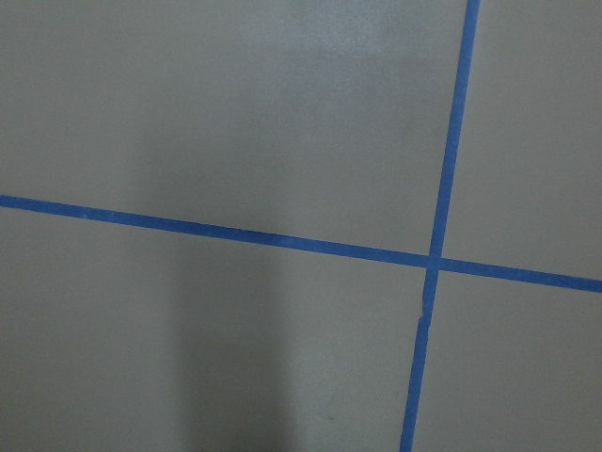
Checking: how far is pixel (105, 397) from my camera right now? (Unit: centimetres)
Roughly 36.3 cm.
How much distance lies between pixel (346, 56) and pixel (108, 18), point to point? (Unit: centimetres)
Roughly 19.8 cm.
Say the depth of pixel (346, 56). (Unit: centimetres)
Roughly 35.1 cm.
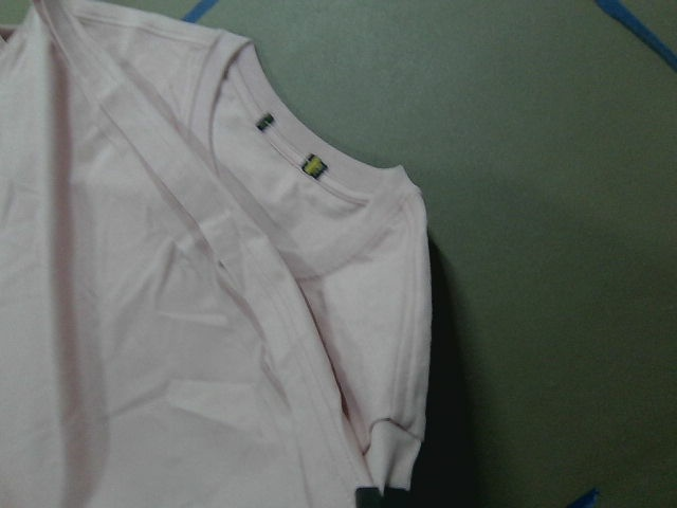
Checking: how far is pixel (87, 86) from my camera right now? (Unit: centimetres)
Roughly 35.7 cm.
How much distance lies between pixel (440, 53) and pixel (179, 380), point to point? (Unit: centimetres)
Roughly 26.3 cm.
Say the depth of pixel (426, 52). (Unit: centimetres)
Roughly 30.2 cm.
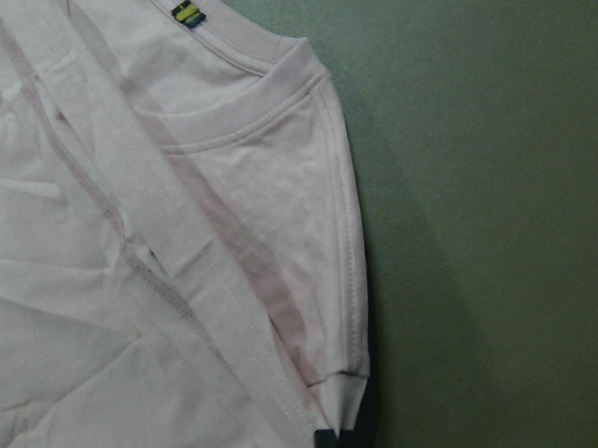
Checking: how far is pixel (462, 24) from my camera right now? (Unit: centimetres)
Roughly 20.4 cm.
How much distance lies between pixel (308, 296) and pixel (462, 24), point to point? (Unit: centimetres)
Roughly 14.7 cm.
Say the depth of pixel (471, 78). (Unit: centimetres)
Roughly 20.0 cm.
